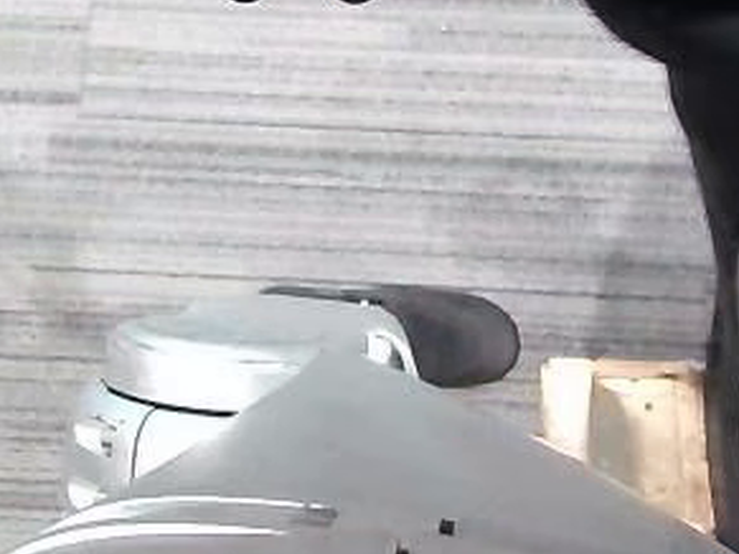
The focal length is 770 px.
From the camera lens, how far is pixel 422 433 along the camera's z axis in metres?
0.203

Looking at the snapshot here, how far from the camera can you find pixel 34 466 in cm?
51.9

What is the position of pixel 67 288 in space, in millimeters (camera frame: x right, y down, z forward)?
(-210, 7, 527)

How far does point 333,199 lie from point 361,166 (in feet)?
0.103

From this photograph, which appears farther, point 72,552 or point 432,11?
point 432,11

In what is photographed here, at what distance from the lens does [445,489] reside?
0.509 feet

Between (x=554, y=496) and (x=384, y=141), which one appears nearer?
(x=554, y=496)

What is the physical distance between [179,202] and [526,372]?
10.54 inches

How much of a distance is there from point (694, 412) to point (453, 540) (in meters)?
0.474

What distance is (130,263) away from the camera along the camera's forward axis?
530 mm

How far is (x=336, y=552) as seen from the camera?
0.127 m

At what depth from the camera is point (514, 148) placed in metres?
0.552

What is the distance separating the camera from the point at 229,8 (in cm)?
54.5

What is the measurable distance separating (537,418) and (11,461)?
13.89 inches

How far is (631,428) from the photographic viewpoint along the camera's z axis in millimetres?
550

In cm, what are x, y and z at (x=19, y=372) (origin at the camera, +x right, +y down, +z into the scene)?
(-23.9, 6.4, 52.3)

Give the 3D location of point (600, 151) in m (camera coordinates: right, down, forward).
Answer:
(0.165, -0.092, 0.556)

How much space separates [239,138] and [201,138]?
1.08 inches

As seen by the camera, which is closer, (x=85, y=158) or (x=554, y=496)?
(x=554, y=496)

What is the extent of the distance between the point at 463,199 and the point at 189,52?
22.7cm

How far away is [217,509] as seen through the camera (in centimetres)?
14.7
